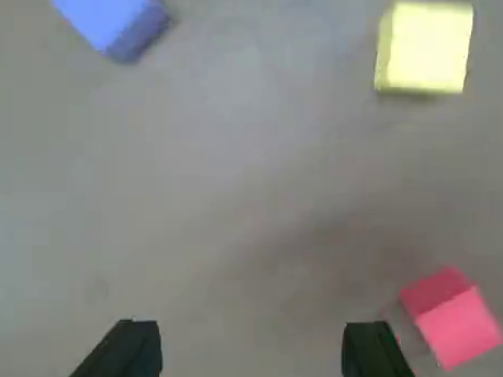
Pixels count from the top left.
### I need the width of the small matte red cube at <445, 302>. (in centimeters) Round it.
6 cm

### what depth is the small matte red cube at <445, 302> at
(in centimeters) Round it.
37 cm

